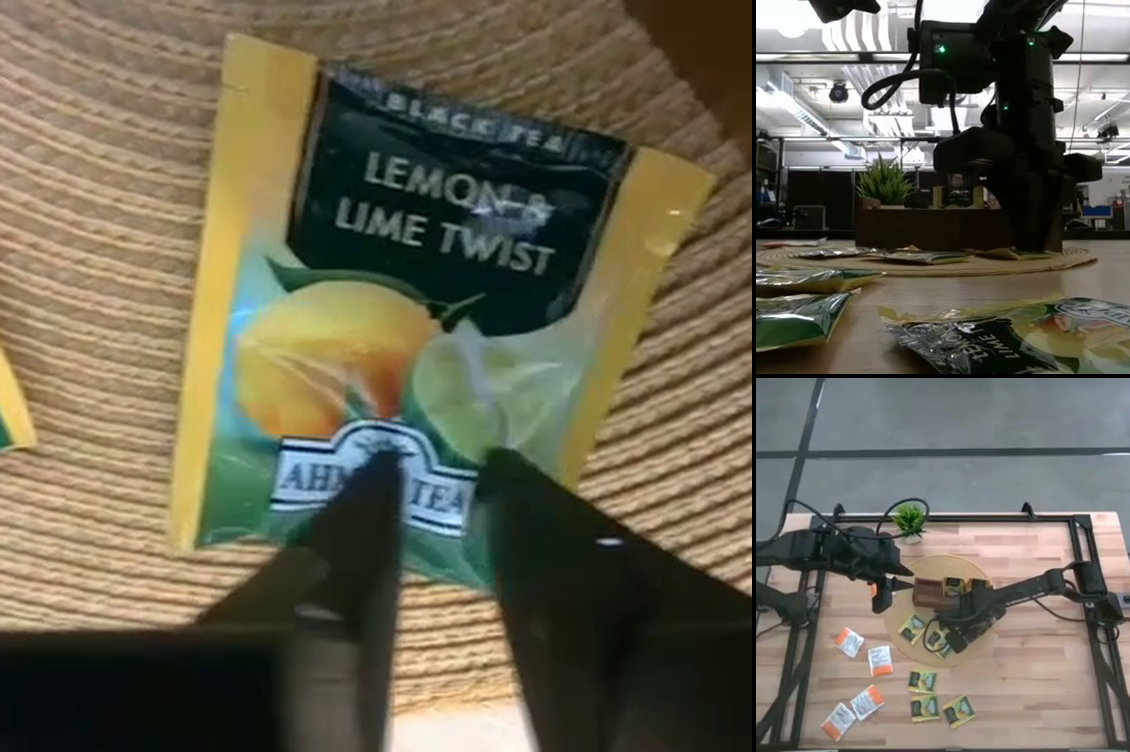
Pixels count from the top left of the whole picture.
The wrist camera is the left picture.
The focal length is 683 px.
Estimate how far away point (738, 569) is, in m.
0.108
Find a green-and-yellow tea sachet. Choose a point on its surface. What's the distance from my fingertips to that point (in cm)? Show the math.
Where the fingertips would meet: at (457, 485), depth ≈ 10.9 cm
Green-and-yellow tea sachet: at (416, 314), depth ≈ 8.5 cm
Ahead = object depth - fingertip depth = 8.5 - 10.9 = -2.4 cm
Right of the fingertips ≈ -0.7 cm
Down from the fingertips ≈ -2.5 cm
Distance = √(ahead² + right² + down²) = √((-2.4)² + (-0.7)² + (-2.5)²) = 3.5 cm
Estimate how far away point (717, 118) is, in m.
0.082
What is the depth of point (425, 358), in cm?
8.7
